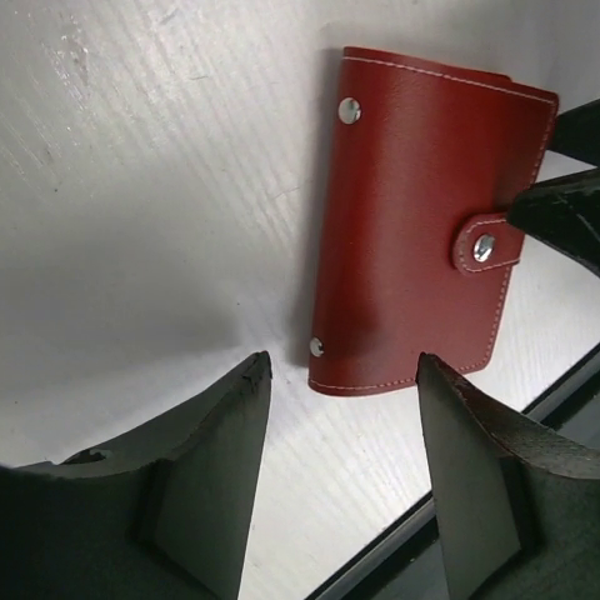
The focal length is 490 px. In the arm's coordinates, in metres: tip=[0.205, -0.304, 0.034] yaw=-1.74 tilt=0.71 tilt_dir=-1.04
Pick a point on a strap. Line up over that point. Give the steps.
Strap: pixel (489, 244)
Where the gripper would land: (324, 349)
Error right in the picture ≈ 0.059 m
Error up in the picture ≈ 0.026 m
Picture right, in the arm's axes = (cos(yaw), sin(yaw)) = (cos(-1.74), sin(-1.74)) = (-0.168, -0.986)
Picture up, in the arm's axes = (-sin(yaw), cos(yaw)) = (0.986, -0.168)
Move = error right * picture right + error up * picture up = 0.059 * (-0.168, -0.986) + 0.026 * (0.986, -0.168) = (0.016, -0.063) m
Target = tip + move = (0.205, -0.304) + (0.016, -0.063) = (0.221, -0.367) m
Length of the move = sqrt(0.016^2 + (-0.063)^2) = 0.065 m
Lined up before moving (within 0.02 m)? 0.065 >= 0.02, so no
